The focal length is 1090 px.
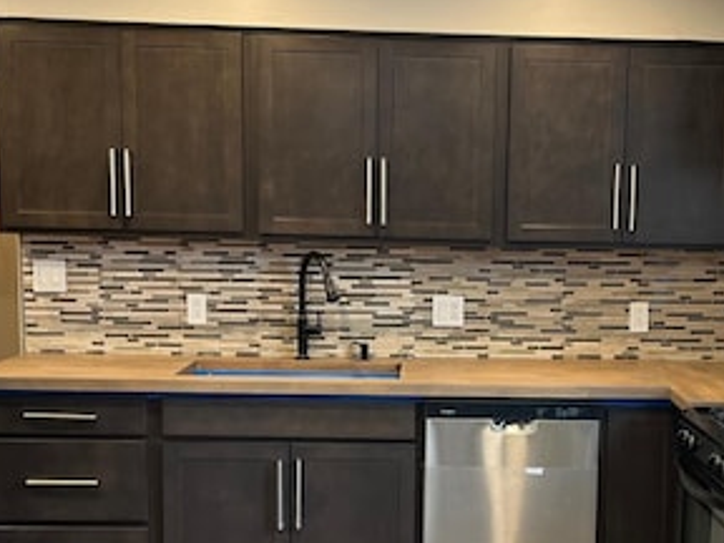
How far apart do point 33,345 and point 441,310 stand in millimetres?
1604

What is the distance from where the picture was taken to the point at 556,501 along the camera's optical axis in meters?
3.69

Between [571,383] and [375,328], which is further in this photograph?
[375,328]

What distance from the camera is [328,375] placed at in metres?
4.09

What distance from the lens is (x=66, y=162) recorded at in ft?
13.4

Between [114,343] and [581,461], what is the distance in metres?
1.91

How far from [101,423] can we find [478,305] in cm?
151

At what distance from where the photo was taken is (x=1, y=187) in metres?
4.09

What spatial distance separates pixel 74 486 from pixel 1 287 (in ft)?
7.38

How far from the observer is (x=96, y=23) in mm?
4077

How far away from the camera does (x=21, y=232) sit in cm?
415

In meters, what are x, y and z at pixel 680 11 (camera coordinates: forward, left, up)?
(4.00, -1.17, 0.95)

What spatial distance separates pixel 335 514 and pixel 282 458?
10.5 inches

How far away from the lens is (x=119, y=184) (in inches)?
160

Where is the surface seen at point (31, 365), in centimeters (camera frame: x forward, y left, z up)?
(405, 118, -35)

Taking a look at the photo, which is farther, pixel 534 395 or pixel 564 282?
pixel 564 282

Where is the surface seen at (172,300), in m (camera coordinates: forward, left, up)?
(4.39, 0.74, -0.12)

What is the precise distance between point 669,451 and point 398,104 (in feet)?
5.20

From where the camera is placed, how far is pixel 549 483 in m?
3.69

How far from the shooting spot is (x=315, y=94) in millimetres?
4050
